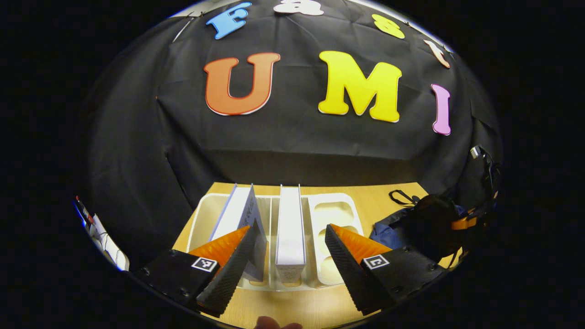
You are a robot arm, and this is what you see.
Operator: Give me the range from the camera to the white bookshelf at (335, 214). Use cm.
Robot: 26.4
Operator: Let me know the depth of the surface at (378, 181). Use cm.
Robot: 62.0
Operator: how far apart the white bookshelf at (335, 214) and the surface at (211, 260)
Use cm.
Robot: 24.7
